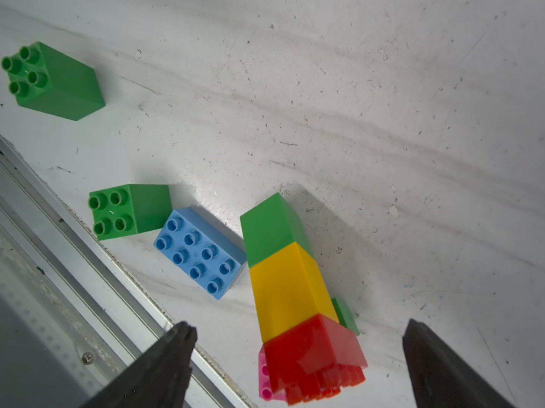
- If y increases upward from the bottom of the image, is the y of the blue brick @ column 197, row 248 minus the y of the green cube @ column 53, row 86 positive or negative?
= negative
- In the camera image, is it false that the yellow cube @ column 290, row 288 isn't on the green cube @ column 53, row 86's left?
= no
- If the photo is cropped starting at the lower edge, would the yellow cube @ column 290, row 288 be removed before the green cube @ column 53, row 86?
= yes
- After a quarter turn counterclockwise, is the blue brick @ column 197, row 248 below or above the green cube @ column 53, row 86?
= above
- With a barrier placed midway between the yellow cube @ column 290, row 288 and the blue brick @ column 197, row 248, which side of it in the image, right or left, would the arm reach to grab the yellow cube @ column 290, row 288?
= right
